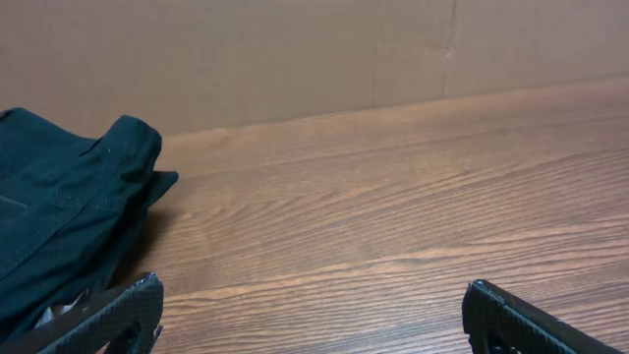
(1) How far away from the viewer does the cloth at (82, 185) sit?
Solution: 259mm.
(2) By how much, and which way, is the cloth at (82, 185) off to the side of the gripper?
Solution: Left: 191mm.
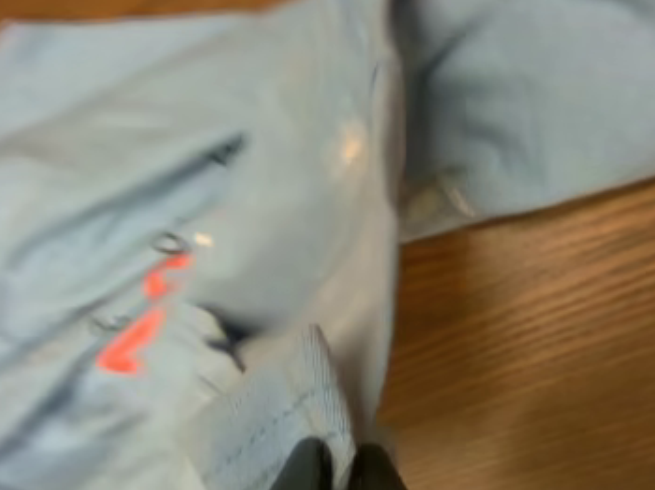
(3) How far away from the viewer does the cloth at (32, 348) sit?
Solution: 291mm.
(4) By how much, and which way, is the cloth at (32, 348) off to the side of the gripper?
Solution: Left: 149mm.
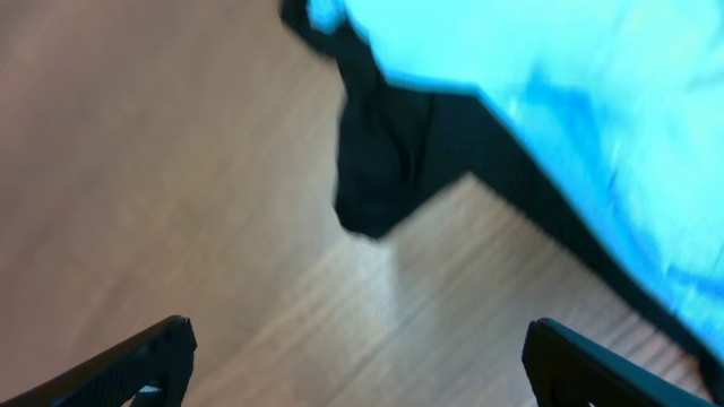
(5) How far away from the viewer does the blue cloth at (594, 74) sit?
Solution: 224mm.
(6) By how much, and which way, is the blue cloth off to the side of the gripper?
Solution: Right: 144mm.
